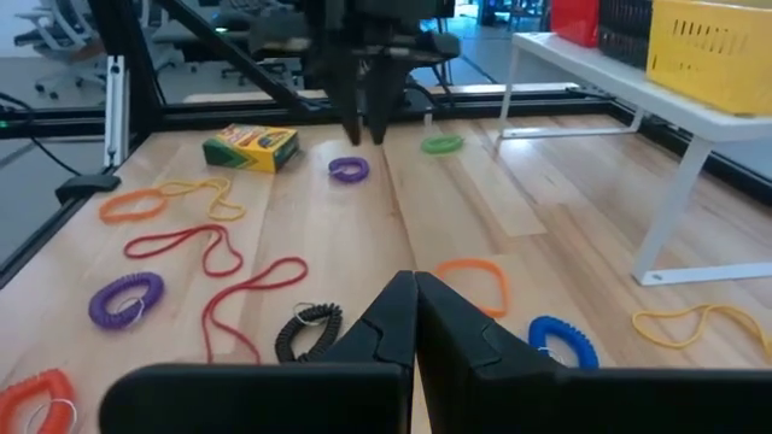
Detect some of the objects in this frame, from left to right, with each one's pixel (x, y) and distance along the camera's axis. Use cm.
- purple spiral wristband: [98, 314]; 27.8 cm
- orange rubber band: [106, 215]; 39.5 cm
- red string: [180, 236]; 36.7 cm
- yellow string: [222, 186]; 44.5 cm
- red string: [252, 283]; 31.5 cm
- black spiral wristband: [333, 312]; 27.8 cm
- green spiral wristband: [443, 144]; 53.3 cm
- orange rubber band: [498, 274]; 32.5 cm
- blue spiral wristband: [539, 328]; 26.9 cm
- black plastic basket: [632, 51]; 35.2 cm
- yellow plastic basket: [718, 56]; 24.8 cm
- yellow string: [744, 320]; 28.3 cm

